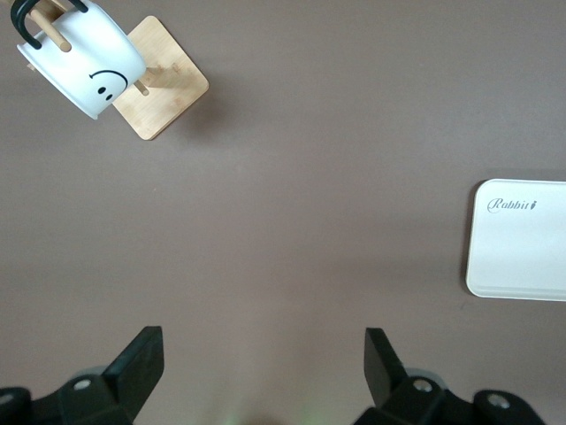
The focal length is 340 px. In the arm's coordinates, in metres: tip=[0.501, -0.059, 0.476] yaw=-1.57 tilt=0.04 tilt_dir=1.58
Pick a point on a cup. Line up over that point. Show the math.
Cup: at (103, 64)
Where the gripper would land: (290, 226)
Offset right in the image ≈ -0.182 m
Offset up in the image ≈ 0.204 m
Image right, in the arm's axes = (cos(yaw), sin(yaw)) = (cos(-1.57), sin(-1.57)) = (0.001, -1.000)
Image up, in the arm's axes = (-sin(yaw), cos(yaw)) = (1.000, 0.001)
Move = offset right × image right + offset up × image up = -0.182 × (0.001, -1.000) + 0.204 × (1.000, 0.001) = (0.204, 0.182) m
Target = tip + move = (0.501, -0.059) + (0.204, 0.182) = (0.705, 0.123) m
Distance to move = √(0.204² + 0.182²) = 0.273 m
Lined up before moving (within 0.02 m)? 0.273 ≥ 0.02, so no
